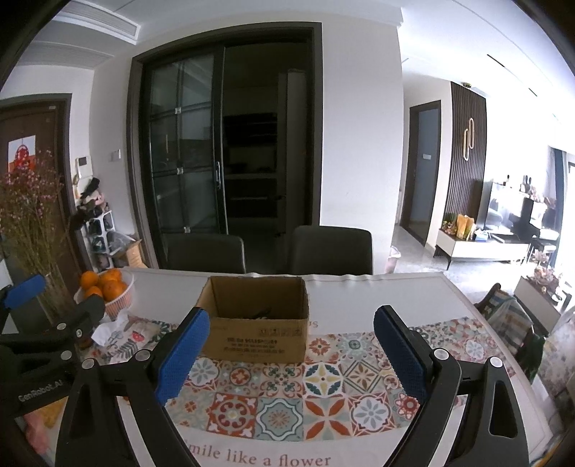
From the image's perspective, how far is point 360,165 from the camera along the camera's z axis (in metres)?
1.434

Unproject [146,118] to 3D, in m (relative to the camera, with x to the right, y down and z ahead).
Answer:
(-1.220, -1.091, 1.330)

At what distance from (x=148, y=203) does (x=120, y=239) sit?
1.353ft

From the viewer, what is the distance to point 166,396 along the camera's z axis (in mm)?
61

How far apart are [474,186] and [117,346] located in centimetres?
349.7

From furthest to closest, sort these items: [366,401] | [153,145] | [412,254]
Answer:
1. [412,254]
2. [153,145]
3. [366,401]

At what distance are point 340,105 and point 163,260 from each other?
79.56 inches

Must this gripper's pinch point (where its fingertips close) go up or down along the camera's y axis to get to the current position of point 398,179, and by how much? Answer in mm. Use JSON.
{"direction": "up", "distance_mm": 544}

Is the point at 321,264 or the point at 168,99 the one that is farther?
the point at 168,99

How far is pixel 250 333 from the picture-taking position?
41.5cm

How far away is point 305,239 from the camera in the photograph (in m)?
0.989

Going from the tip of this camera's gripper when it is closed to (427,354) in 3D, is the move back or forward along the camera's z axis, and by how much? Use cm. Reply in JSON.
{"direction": "back", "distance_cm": 6.1}

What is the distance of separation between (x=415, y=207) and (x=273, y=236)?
2.476 meters

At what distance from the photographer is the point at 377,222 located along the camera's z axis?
1617mm

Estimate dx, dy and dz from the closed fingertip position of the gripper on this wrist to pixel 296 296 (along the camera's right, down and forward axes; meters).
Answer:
(0.013, 0.089, 0.425)

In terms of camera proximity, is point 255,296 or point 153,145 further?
point 153,145

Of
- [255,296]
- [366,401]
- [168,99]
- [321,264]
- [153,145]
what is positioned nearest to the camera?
[366,401]

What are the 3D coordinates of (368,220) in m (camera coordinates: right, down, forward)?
(0.589, -0.204, 1.614)

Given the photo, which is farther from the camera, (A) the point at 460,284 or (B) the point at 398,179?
(A) the point at 460,284

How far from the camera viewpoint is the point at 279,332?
1.356 feet

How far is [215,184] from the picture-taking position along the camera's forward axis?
1.590 m

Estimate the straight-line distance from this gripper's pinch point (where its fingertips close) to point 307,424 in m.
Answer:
0.362

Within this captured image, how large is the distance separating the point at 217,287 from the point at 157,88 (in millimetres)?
1839

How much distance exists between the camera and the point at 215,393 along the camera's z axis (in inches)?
14.94

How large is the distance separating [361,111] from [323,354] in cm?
147.9

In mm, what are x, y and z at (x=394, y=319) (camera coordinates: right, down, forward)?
(48, 34, 92)

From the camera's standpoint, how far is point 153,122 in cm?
136.4
